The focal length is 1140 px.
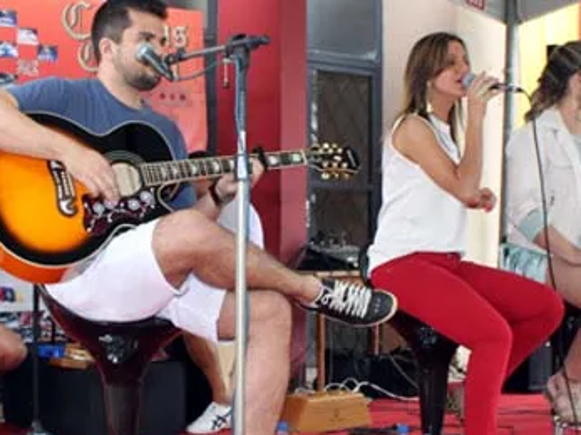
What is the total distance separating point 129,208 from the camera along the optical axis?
9.74 ft

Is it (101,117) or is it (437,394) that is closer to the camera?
(101,117)

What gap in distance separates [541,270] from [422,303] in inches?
33.9

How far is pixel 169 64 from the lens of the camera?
111 inches

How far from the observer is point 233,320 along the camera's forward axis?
9.73 ft

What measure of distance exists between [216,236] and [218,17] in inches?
182

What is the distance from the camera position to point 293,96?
6959 mm

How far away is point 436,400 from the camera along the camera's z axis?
3.69m

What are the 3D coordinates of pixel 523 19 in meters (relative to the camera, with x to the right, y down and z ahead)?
(1.22, -1.04, 5.92)

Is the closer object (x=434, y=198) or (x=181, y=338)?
(x=434, y=198)

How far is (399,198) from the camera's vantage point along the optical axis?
3.67m

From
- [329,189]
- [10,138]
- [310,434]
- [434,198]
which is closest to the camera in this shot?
[10,138]

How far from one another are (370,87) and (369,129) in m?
0.30

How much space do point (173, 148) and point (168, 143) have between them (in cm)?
6

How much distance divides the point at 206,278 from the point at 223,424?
2.47 meters

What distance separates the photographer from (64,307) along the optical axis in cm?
300

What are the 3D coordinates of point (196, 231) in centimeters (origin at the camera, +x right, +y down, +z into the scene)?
(-22, 3, 272)

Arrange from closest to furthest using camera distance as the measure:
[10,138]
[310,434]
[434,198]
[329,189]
[10,138], [434,198], [310,434], [329,189]

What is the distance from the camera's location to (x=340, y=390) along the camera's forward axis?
18.0 feet

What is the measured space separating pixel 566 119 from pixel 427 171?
895 mm

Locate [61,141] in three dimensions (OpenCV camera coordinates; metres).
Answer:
(-0.56, -0.19, 2.77)

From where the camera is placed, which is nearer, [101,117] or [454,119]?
[101,117]

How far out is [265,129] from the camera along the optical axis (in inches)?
274
